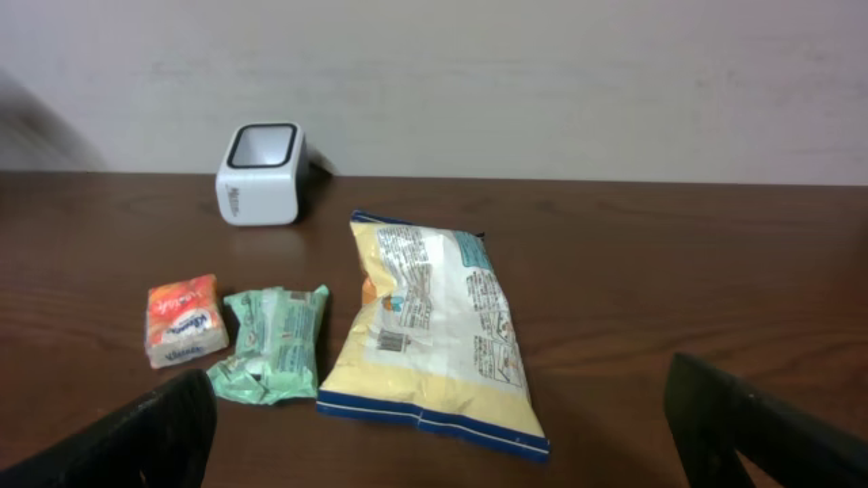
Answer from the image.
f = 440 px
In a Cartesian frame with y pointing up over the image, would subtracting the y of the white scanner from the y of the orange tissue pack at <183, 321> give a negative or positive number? negative
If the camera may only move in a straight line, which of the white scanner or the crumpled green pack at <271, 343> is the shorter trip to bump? the crumpled green pack
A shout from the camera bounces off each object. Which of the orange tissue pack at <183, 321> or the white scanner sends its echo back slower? the white scanner
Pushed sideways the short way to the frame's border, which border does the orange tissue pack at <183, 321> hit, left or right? left
